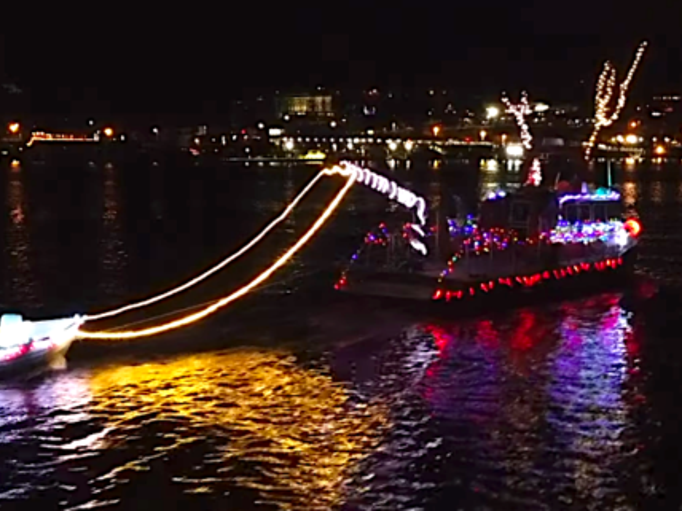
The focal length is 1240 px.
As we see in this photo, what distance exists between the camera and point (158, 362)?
77.1 ft

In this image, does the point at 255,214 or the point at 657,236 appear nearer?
the point at 657,236

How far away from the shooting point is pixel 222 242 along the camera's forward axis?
51.7 m

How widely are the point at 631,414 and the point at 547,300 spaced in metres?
11.1

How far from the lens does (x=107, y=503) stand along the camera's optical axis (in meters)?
15.7

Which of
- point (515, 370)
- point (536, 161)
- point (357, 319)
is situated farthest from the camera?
point (536, 161)

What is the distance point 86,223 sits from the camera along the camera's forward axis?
59.9 metres

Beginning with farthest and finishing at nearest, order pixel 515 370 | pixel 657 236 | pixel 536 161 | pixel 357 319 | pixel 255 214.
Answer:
pixel 255 214 > pixel 657 236 > pixel 536 161 > pixel 357 319 > pixel 515 370

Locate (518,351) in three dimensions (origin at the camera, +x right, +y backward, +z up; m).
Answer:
(3.60, -25.46, -1.94)

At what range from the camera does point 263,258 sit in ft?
143

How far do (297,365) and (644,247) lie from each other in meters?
29.1

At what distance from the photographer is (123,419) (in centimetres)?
1936

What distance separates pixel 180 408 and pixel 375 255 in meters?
11.9

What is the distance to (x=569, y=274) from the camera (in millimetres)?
32510

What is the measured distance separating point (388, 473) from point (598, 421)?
465 cm

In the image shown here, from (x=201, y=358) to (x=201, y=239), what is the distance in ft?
96.5

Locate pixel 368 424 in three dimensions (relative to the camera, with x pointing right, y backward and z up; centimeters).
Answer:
(43, -1947, -265)

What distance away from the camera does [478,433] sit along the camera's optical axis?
1909 centimetres

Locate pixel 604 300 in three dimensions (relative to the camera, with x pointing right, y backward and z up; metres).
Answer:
(6.83, -32.70, -1.16)

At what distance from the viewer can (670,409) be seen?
21111mm

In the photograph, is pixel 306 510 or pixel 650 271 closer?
pixel 306 510

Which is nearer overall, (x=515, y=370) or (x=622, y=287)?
(x=515, y=370)

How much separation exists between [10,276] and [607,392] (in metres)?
21.8
